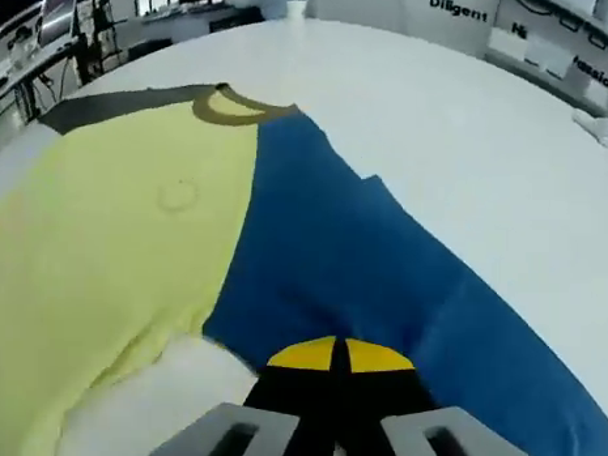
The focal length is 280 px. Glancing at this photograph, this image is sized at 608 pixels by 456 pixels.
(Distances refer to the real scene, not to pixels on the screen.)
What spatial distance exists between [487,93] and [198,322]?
530 millimetres

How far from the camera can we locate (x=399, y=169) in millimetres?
206

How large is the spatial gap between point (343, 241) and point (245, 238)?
5.7cm

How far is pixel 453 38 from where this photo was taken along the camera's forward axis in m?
1.670

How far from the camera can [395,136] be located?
0.240m

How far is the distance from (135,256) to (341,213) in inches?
5.32

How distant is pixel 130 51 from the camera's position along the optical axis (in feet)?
6.424

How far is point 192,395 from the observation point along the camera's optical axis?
10.2 cm

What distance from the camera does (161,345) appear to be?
11.7 cm

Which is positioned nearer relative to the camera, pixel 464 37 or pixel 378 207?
pixel 378 207

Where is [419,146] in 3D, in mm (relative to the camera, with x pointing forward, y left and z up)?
(230, -104, 74)

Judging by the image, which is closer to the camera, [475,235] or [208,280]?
[208,280]

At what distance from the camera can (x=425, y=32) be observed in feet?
5.815

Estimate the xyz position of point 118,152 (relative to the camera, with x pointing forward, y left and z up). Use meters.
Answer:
(0.228, 0.191, 0.073)

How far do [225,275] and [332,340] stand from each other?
0.225 feet

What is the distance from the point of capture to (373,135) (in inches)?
9.41

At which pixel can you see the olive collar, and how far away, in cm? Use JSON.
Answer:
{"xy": [228, 105], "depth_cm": 27.6}

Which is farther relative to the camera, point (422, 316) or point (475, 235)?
point (475, 235)
